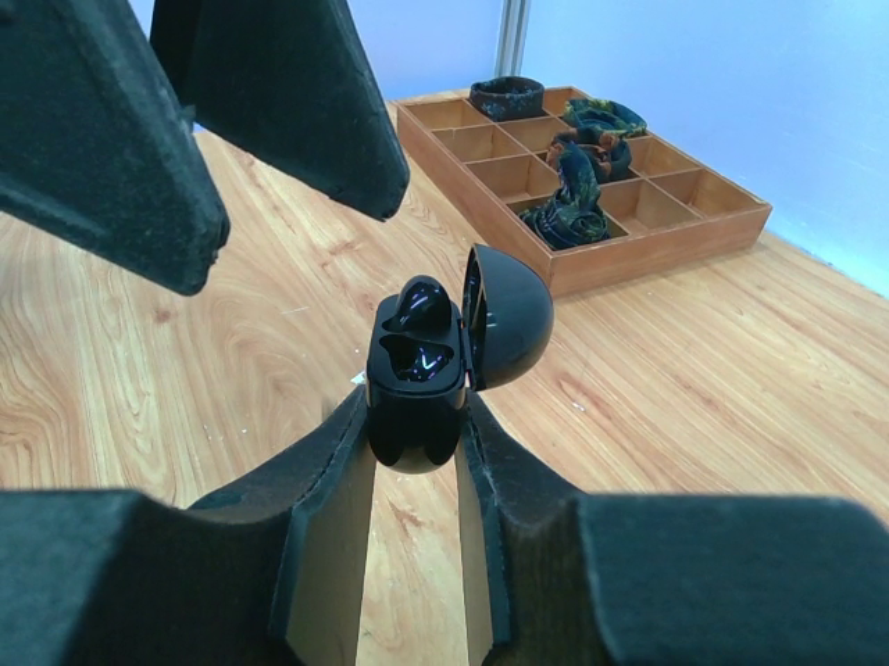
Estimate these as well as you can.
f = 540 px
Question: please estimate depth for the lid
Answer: 10.6 centimeters.

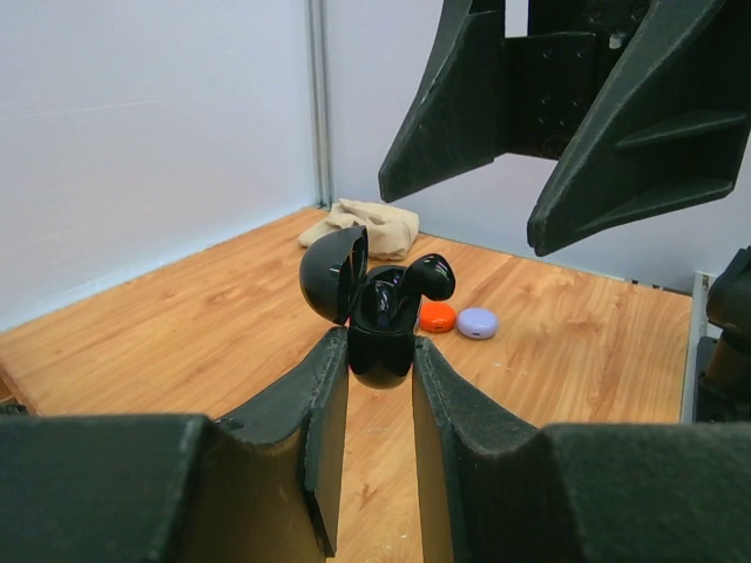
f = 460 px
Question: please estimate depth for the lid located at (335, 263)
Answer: 13.5 centimeters.

